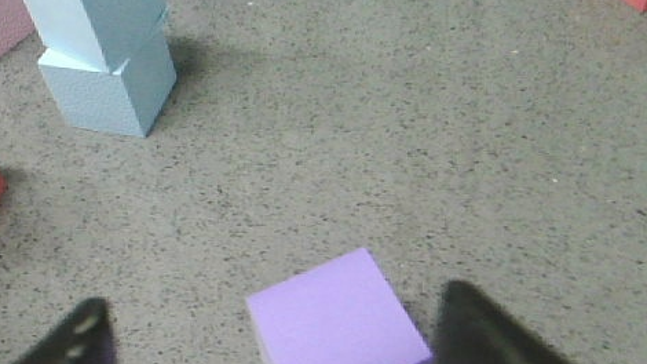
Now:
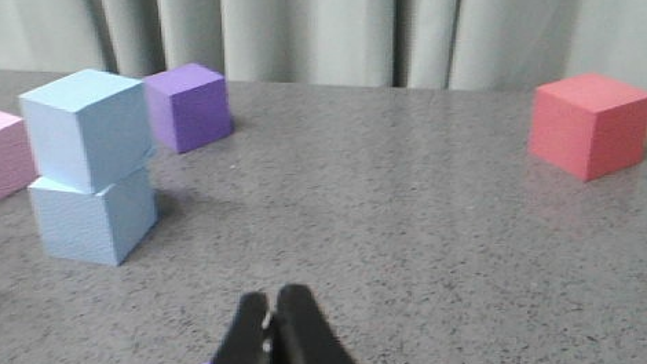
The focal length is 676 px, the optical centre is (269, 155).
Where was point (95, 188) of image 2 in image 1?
[111, 66]
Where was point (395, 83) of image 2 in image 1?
out of view
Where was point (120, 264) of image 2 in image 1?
[147, 135]
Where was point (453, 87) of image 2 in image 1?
out of view
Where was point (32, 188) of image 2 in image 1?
[41, 64]
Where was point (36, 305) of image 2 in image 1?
[68, 186]
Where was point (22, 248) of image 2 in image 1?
[41, 117]
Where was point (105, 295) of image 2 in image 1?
[137, 174]
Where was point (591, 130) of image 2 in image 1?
out of view
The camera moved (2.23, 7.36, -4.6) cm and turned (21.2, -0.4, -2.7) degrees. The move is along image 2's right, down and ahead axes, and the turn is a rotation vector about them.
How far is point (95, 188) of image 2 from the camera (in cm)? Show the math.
Match in image 1: (111, 66)
Lens distortion: small
Corrected for the turn = (111, 66) rotated by (-21.2, 0.4, 2.7) degrees = (112, 312)
Disparity in y = 312 - 188 = 124 px
Pixels from centre = 312 - 155 = 157 px
Depth = (focal length · move down - pixels from centre · move ahead) / disparity = (676 · 7.36 - 157 · (-4.6)) / 124 = (4975.36 - (-722.2)) / 124 = 5697.56 / 124 = 45.9 cm
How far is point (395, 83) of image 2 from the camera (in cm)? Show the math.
Match in image 1: out of view, so can't triangulate
Estimated depth ≈ 76.5 cm
